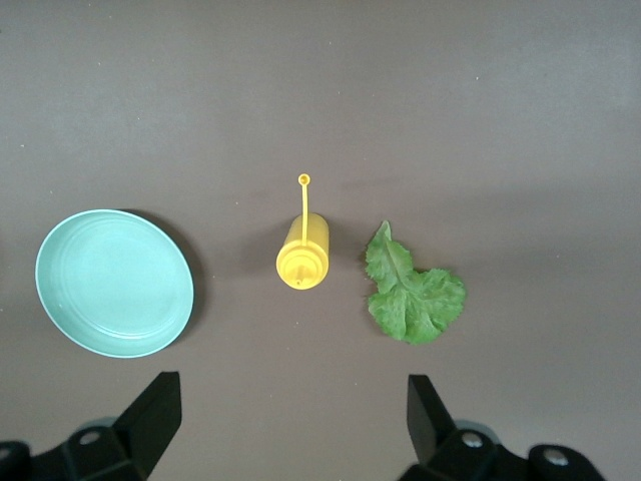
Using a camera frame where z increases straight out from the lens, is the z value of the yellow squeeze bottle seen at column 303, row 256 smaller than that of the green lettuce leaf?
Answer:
Yes
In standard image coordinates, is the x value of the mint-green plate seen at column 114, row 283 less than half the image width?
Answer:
Yes
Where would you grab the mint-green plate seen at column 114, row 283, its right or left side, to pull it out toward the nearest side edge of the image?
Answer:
Left
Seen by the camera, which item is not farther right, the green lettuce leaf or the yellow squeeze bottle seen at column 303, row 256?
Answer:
The yellow squeeze bottle
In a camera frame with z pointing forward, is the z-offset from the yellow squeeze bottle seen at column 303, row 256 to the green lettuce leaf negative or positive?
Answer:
Positive
